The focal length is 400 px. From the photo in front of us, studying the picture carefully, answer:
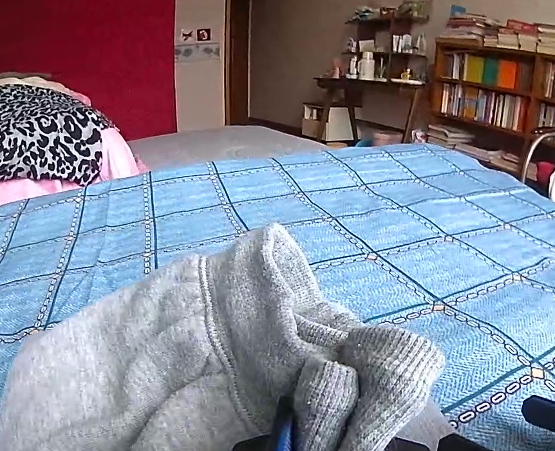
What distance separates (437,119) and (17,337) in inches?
112.41

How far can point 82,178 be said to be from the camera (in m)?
1.030

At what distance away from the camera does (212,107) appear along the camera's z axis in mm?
3961

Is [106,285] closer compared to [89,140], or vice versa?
[106,285]

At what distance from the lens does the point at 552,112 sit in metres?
1.816

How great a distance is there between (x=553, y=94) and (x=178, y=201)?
2.166 metres

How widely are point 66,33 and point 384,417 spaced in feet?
12.588

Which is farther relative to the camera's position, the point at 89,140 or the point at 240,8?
the point at 240,8

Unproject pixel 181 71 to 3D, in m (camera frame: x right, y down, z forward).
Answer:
(-0.965, -1.534, 3.636)

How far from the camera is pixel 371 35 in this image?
10.846 ft

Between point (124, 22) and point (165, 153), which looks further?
point (124, 22)

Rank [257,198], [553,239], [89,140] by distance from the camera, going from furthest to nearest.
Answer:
[89,140] > [257,198] > [553,239]

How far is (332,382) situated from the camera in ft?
0.309

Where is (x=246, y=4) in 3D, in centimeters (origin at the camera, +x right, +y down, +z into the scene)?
(-57.2, -343.8, 545.6)

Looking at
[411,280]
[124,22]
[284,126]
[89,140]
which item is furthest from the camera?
[284,126]

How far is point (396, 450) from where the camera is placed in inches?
3.26

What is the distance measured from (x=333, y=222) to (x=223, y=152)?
1527mm

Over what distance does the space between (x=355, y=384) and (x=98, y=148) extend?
44.37 inches

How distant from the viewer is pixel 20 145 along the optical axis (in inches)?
37.09

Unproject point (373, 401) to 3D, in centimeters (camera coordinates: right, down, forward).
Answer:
(2.3, 4.3, 8.8)

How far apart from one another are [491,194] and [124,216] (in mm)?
659

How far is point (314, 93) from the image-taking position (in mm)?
4139

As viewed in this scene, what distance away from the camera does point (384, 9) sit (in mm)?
2992
